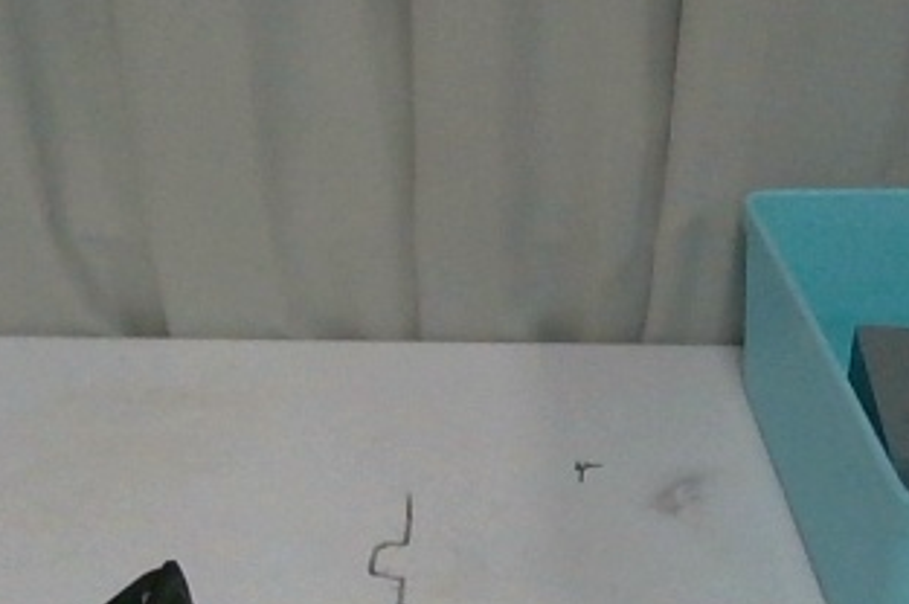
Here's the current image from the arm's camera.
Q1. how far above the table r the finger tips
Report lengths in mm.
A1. 257

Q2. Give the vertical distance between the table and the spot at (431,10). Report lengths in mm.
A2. 183

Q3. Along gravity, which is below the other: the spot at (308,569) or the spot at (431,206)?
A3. spot at (308,569)

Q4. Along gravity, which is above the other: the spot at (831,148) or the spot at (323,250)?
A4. spot at (831,148)

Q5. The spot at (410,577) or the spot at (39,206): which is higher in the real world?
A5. spot at (39,206)

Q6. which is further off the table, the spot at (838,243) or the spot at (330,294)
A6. spot at (838,243)

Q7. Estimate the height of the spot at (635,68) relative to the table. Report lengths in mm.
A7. 155

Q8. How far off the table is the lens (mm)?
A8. 329

